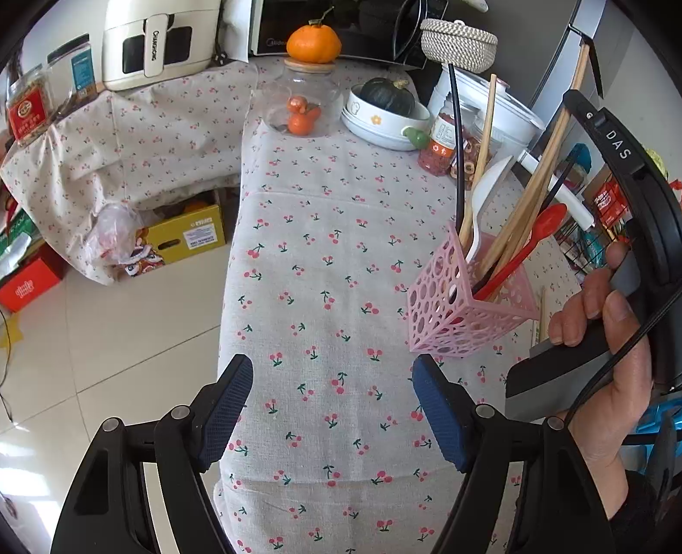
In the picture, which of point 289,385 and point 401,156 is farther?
point 401,156

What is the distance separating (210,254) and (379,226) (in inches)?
18.09

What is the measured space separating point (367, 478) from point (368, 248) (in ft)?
0.749

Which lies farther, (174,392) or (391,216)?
(174,392)

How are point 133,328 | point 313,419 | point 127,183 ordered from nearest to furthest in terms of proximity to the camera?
point 313,419
point 127,183
point 133,328

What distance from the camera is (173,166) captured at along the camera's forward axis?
42.6cm

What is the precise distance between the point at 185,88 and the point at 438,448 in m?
0.640

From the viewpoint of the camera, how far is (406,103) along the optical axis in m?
0.375

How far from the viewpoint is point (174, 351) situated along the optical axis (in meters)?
0.460

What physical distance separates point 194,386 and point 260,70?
2.108 feet

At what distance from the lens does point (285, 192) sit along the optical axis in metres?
0.309

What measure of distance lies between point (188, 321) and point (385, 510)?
517 millimetres

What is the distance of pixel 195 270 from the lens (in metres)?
0.564

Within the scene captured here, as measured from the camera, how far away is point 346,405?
0.643 ft

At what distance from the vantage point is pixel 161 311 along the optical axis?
49.4 centimetres

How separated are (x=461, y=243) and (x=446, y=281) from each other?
3.1 centimetres

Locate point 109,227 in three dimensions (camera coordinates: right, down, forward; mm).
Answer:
(-411, -95, 335)

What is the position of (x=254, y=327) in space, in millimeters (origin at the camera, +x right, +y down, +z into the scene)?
(-73, 42, 216)

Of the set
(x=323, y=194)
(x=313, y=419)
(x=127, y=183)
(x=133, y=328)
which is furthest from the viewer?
(x=133, y=328)

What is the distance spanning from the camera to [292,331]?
8.72 inches

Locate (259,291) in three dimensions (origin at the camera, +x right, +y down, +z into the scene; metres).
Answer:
(-0.074, 0.013, 0.235)

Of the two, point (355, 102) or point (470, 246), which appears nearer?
point (470, 246)

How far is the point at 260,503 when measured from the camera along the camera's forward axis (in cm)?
13.5
